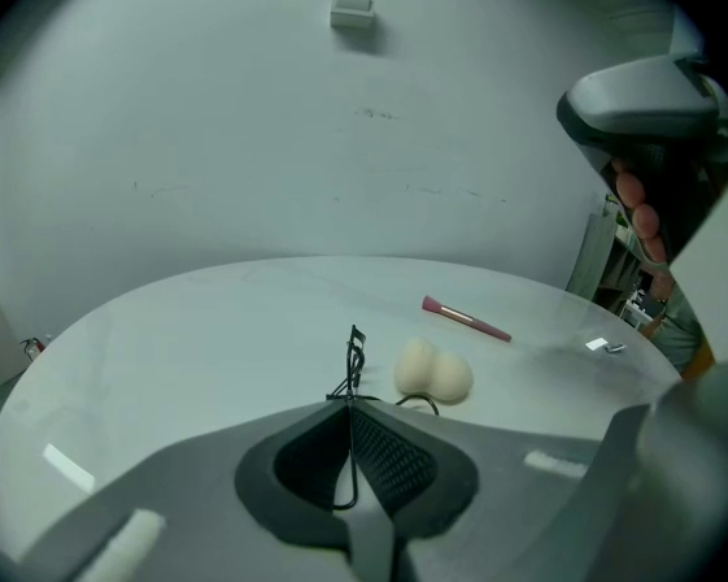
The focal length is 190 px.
Identify whichever of the point at (254, 311) and the point at (186, 437) lies farther from the camera.

point at (254, 311)

From the camera's point of view, which is nearer: the point at (303, 281) or the point at (469, 222)?

point at (303, 281)

Say the depth of the point at (448, 339). Measure in centimetres. No need to be exact. Number only.

20

I want to know how far the point at (478, 364) is from the camera. Measure in centimetres. No need to be exact. Number only.

17

